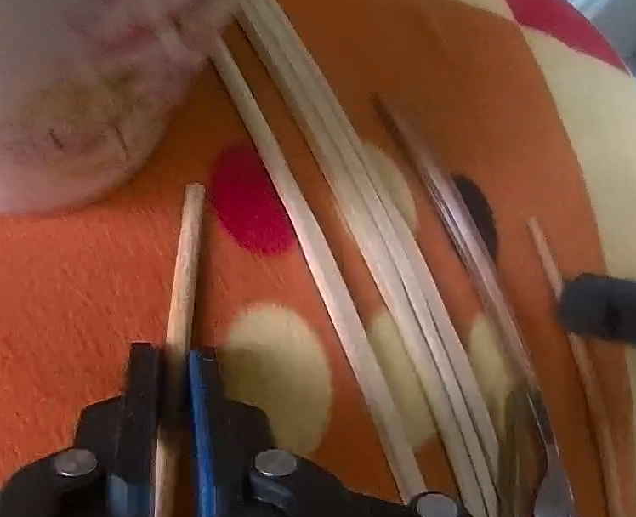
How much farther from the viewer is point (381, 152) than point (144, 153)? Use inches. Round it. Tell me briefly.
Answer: Around 2 inches, I think.
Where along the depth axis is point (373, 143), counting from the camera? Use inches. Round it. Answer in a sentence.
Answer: The camera is 7 inches from point (373, 143).
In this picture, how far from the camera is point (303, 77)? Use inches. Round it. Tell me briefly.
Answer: 7 inches.
